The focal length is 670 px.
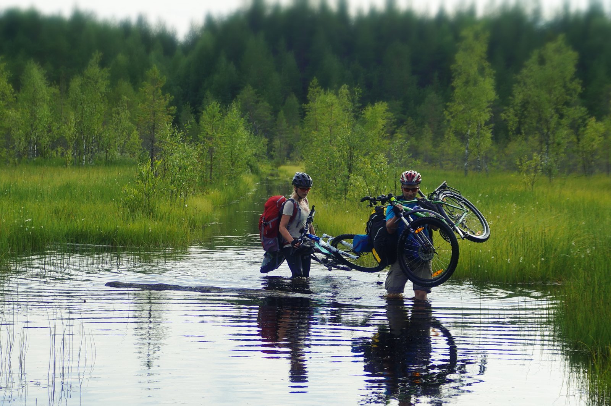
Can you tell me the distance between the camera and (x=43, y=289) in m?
9.92

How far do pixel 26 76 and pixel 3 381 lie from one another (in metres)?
75.0

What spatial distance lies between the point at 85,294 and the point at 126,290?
66 cm

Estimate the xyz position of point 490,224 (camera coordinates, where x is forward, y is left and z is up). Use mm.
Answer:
(14570, -4057, -468)

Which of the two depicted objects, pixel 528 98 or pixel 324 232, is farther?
pixel 528 98

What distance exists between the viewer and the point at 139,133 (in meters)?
78.6

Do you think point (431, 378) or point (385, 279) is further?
point (385, 279)

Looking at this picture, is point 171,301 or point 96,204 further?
point 96,204

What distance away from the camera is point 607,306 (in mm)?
7168

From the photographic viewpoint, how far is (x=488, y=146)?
5862 cm

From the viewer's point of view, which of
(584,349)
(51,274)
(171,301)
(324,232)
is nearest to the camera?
(584,349)

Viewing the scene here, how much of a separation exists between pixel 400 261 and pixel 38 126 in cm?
4655

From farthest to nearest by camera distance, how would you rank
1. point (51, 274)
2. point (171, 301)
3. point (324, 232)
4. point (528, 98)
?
point (528, 98)
point (324, 232)
point (51, 274)
point (171, 301)

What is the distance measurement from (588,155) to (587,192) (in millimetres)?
19074

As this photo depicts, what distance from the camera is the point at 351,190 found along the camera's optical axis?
2167 cm

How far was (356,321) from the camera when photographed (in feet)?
26.9

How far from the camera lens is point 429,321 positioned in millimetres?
8273

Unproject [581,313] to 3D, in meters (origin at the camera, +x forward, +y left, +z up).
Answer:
(7.36, -3.05, -1.22)

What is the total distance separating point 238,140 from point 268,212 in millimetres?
28387

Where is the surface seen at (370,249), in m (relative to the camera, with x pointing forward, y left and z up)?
(9.96, -0.97, -0.69)

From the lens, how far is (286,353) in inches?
260

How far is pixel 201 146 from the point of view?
3155 centimetres

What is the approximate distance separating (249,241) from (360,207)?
492 cm
